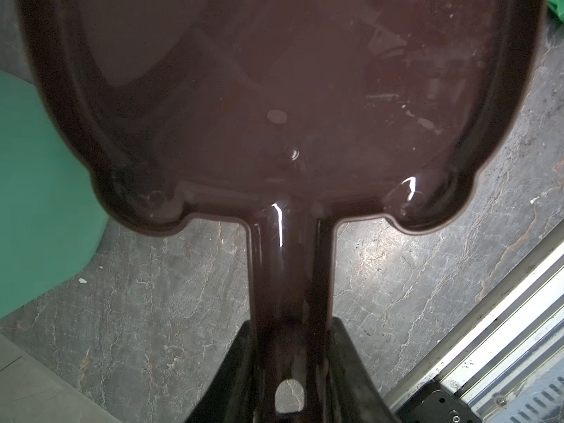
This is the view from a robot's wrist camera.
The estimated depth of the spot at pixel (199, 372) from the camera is 31.9 centimetres.
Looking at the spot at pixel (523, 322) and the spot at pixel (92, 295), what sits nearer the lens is the spot at pixel (523, 322).
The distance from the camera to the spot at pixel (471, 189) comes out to 7.9 centimetres.
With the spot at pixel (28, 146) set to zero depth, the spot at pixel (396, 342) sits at 9.2 centimetres.
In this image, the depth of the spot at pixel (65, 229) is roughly 22.6 centimetres.
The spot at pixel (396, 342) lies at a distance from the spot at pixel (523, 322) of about 13.1 centimetres.
